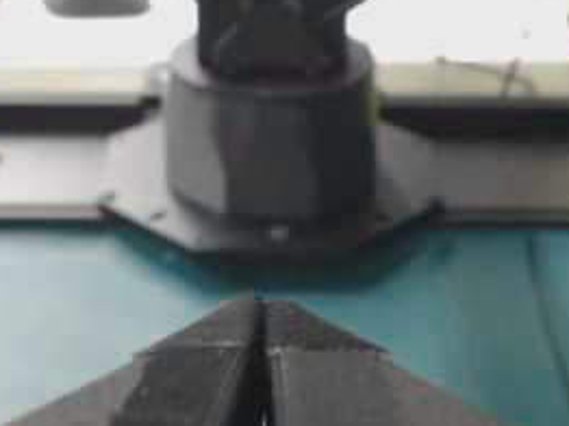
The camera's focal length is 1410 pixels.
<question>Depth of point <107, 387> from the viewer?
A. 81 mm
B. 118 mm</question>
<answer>B</answer>
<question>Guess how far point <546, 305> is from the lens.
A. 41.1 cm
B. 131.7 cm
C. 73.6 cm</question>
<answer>C</answer>
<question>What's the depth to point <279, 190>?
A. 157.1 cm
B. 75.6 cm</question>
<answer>B</answer>
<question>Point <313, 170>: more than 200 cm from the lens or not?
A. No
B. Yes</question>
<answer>A</answer>
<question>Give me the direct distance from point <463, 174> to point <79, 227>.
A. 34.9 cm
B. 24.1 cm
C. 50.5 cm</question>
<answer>B</answer>
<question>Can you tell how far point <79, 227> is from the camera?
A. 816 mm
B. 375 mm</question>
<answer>A</answer>
